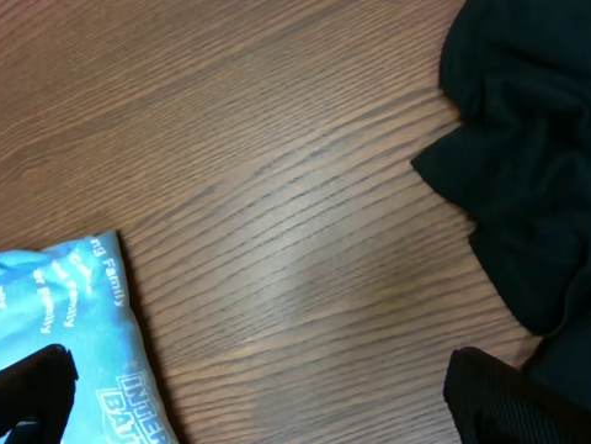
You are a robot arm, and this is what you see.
How far off is the spot at <382, 237> from the spot at <448, 255> in meters? Leave out the unit.
0.047
What's the range from the camera to the spot at <116, 24> in meters? Leave out the unit.
0.319
The spot at <81, 253> — depth in meters? Leave out the unit.
0.293
Depth to the spot at <171, 37>, please. Answer in meters. Leave out the unit.
0.313
What depth would a depth sensor at the camera report for the spot at <382, 237> in meters? Leave out the unit.
0.294
How far into the scene is the spot at <448, 255>, counting from the camera in meters? Leave out the unit.
0.289
